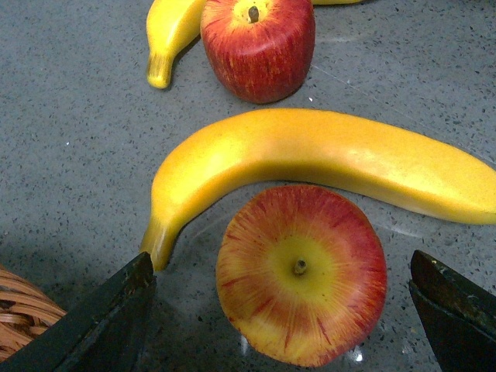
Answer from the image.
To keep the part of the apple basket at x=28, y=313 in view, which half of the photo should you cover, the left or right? Right.
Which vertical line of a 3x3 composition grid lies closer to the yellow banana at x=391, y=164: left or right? Right.
